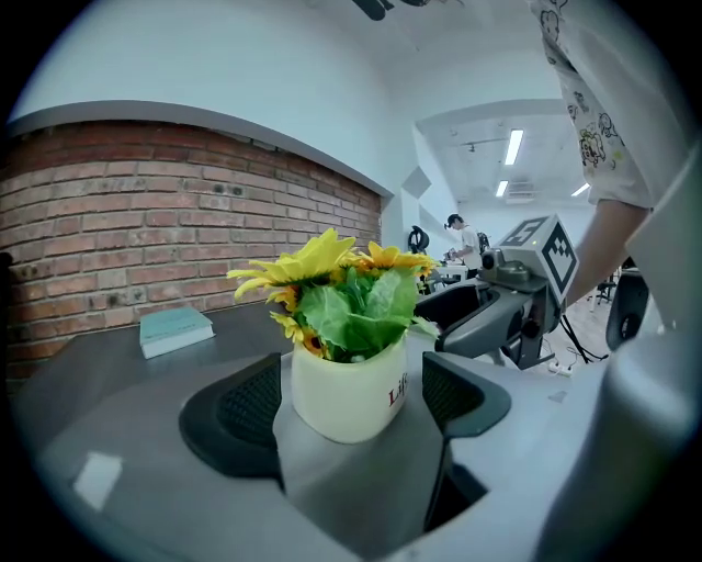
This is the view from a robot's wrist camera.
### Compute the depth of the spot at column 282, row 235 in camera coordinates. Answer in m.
0.681 m

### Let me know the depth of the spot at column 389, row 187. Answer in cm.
112.6 cm

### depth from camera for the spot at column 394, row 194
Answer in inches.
47.0 in

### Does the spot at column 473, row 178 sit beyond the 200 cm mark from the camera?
Yep

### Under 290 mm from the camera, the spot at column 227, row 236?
Nope

